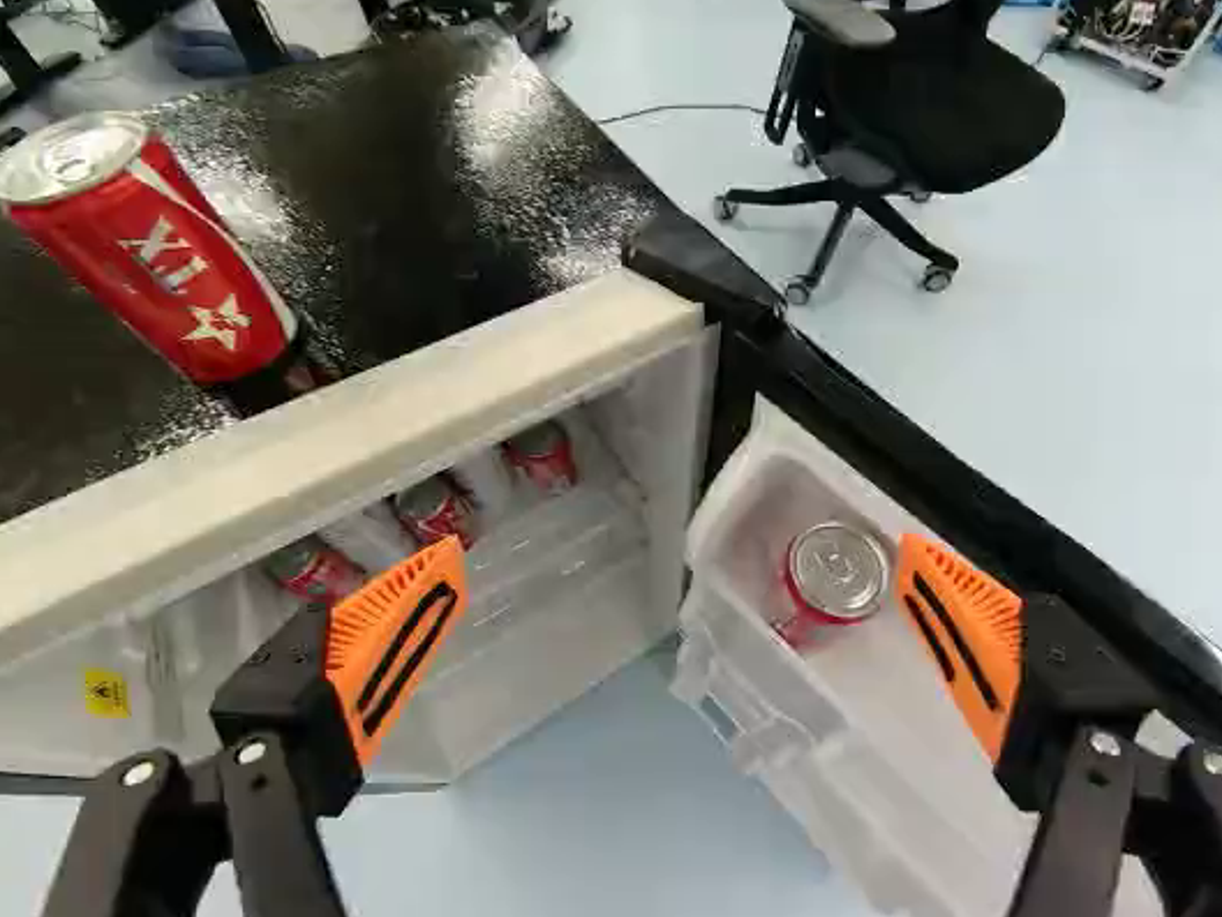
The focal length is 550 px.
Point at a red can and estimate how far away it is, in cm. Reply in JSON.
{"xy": [91, 185], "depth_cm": 18.3}
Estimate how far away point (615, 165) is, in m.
0.365
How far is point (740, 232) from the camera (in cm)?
159.1
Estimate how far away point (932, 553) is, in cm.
16.1
